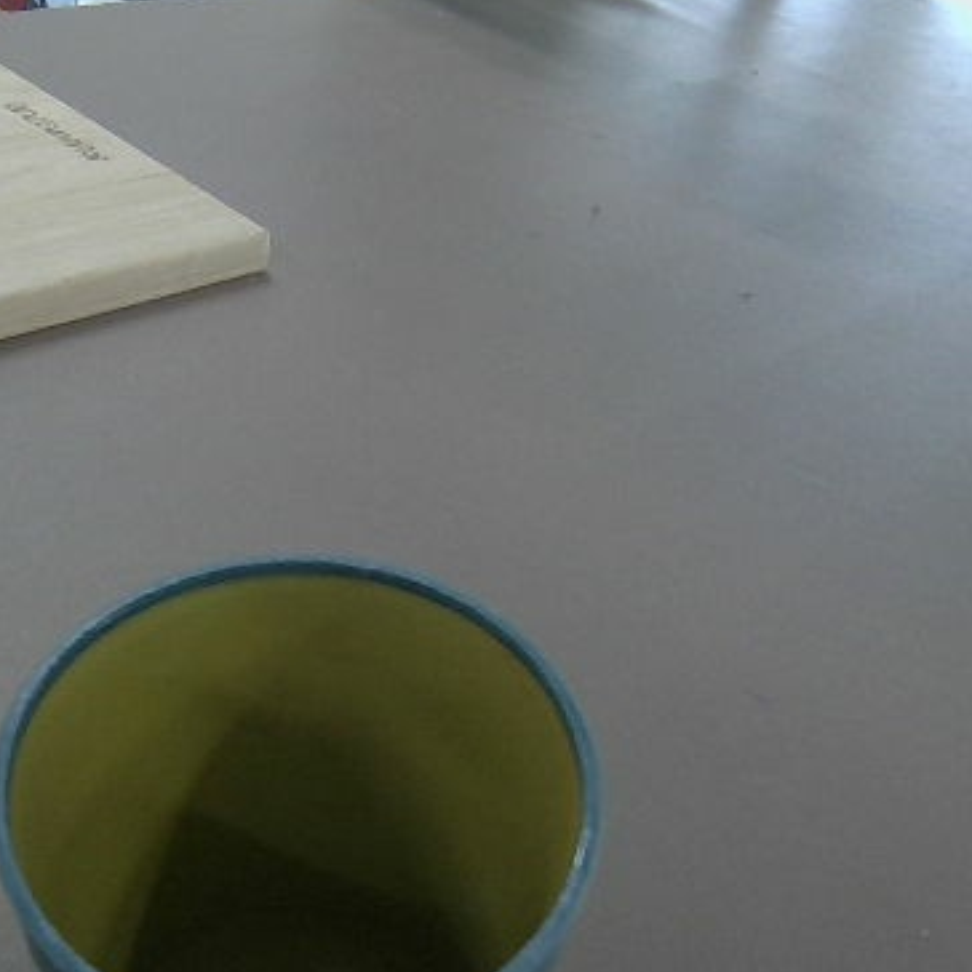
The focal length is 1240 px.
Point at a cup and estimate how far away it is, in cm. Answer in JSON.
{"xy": [287, 935], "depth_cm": 25.1}
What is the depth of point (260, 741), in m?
0.219
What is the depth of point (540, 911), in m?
0.193
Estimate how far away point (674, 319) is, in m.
0.536
